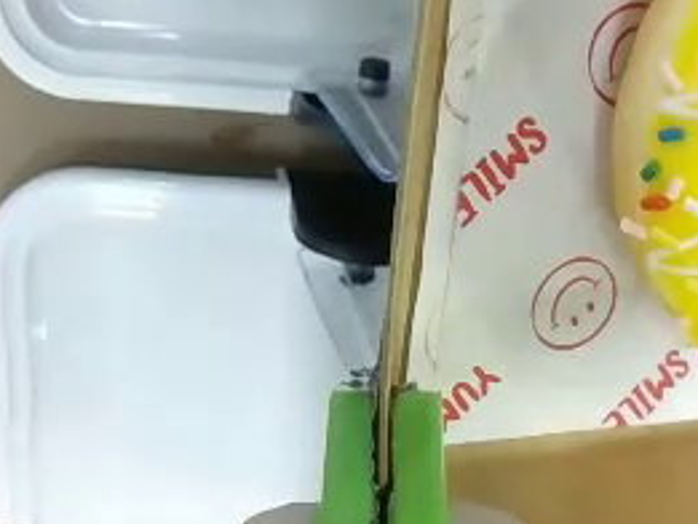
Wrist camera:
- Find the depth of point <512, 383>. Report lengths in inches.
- 7.5 in
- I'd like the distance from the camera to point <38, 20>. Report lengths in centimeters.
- 35.7 cm
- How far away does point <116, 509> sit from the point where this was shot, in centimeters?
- 46.7 cm
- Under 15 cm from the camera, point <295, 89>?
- no
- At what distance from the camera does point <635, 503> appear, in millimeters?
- 198 mm
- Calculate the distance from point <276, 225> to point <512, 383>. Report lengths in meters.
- 0.231 m
